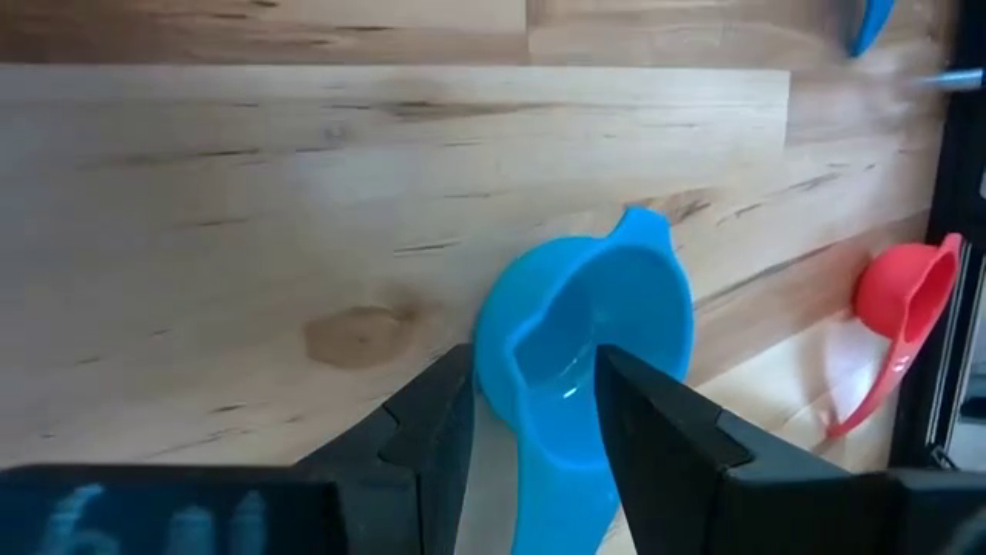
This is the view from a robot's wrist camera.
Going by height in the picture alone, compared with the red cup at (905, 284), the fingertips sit lower.
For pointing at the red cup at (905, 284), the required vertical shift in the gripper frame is down.
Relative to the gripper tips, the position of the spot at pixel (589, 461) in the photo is lower.
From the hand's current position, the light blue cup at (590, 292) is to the right.
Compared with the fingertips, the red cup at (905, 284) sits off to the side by 0.219 m right.
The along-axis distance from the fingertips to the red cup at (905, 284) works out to 0.164 m.
